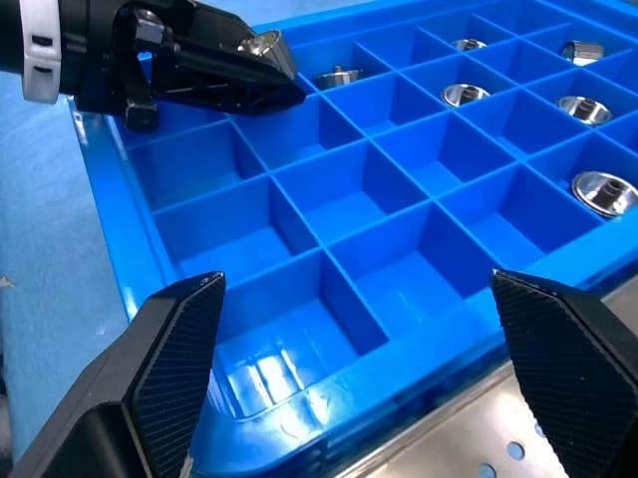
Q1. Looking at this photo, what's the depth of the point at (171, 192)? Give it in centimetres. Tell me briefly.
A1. In this image, the depth of the point at (171, 192) is roughly 22.3 centimetres.

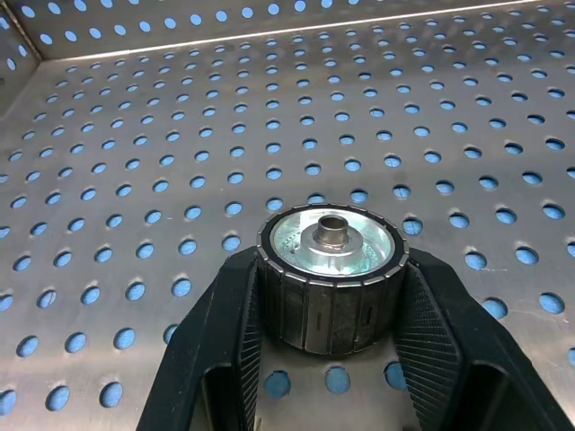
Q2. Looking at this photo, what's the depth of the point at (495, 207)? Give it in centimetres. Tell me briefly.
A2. In this image, the depth of the point at (495, 207) is roughly 13.2 centimetres.

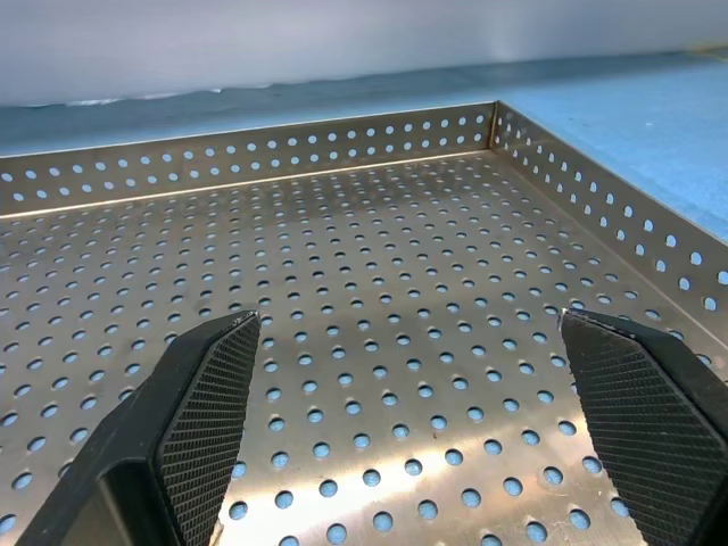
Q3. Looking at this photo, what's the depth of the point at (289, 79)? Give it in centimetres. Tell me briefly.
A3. In this image, the depth of the point at (289, 79) is roughly 53.9 centimetres.

